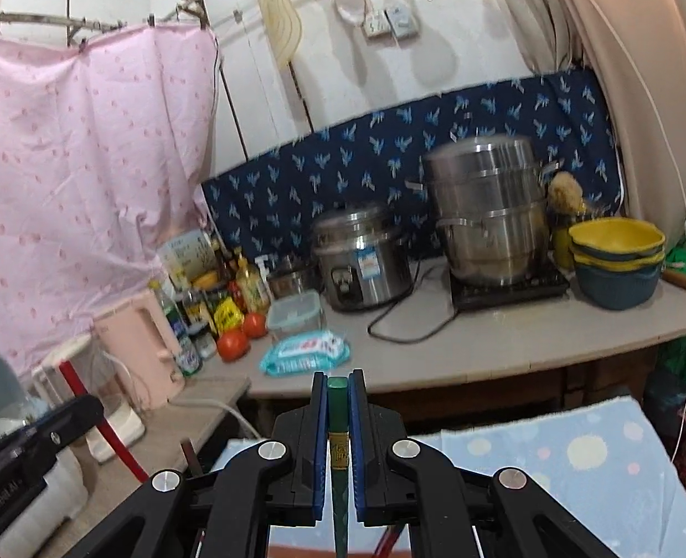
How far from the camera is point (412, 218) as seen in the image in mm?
1085

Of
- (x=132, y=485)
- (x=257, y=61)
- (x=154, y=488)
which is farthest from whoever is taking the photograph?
(x=257, y=61)

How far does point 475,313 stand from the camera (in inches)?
28.99

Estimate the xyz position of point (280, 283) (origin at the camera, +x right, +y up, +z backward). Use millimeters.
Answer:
(-202, -14, -1109)

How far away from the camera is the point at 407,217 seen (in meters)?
1.08

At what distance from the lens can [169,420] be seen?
594mm

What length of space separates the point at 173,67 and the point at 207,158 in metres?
0.41

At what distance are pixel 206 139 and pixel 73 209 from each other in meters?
0.64

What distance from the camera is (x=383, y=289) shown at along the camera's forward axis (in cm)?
88.9

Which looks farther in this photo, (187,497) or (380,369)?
(380,369)

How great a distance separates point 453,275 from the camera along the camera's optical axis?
32.38 inches

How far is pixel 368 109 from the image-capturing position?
1082 mm

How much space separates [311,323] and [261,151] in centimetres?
75.3

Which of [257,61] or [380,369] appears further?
[257,61]

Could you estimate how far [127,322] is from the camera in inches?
24.21

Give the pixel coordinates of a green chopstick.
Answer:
[339,480]

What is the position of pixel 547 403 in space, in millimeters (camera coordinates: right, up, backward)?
(478, -283, -659)

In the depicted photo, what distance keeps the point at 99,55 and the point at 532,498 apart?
1.34 metres
